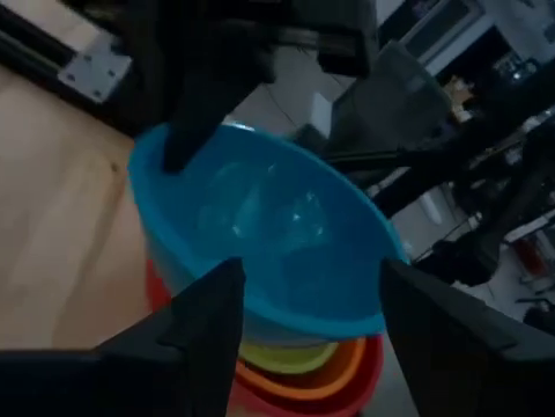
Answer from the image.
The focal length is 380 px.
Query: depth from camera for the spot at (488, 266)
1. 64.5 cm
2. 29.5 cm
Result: 1
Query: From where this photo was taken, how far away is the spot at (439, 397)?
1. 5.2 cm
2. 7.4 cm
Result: 2
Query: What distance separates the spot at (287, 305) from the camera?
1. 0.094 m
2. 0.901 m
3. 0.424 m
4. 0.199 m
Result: 4
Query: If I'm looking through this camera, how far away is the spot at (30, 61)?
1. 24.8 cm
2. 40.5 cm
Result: 2
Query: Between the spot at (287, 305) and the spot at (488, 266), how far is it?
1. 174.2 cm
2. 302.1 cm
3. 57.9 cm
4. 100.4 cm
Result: 3
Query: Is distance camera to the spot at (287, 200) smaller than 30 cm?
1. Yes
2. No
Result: 1
